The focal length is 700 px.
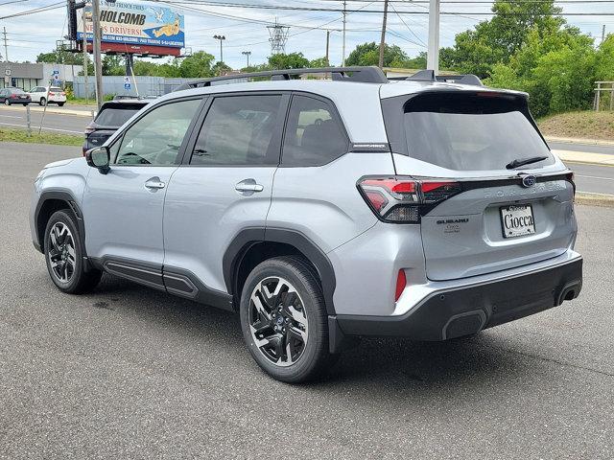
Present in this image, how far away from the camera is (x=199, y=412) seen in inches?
149

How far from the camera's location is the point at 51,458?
328 centimetres

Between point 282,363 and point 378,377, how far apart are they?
0.61m

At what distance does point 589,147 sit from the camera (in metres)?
28.5

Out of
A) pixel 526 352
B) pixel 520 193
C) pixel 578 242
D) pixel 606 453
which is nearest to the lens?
pixel 606 453

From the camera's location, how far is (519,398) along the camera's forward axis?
4.06m

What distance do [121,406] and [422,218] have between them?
193 centimetres

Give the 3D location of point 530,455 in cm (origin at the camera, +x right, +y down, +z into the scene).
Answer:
(107, 109, 337)

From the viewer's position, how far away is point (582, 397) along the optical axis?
13.4ft

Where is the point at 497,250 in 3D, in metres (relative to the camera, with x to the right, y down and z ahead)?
(1.07, 0.12, 3.95)

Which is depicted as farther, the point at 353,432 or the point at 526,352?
the point at 526,352

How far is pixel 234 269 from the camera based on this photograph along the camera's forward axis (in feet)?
14.6

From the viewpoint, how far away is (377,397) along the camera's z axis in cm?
405

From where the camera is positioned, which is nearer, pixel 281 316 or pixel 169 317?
pixel 281 316

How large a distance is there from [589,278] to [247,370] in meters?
3.97

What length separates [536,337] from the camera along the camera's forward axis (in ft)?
16.9

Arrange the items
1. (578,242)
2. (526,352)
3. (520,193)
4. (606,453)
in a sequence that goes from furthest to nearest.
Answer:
1. (578,242)
2. (526,352)
3. (520,193)
4. (606,453)

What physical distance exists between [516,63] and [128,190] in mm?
42920

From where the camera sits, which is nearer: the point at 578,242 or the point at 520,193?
the point at 520,193

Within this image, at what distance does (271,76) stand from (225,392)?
210 cm

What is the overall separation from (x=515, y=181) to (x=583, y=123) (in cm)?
3278

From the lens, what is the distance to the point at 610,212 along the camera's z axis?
1105 cm

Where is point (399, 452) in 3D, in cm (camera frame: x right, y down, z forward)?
(45, 108, 338)
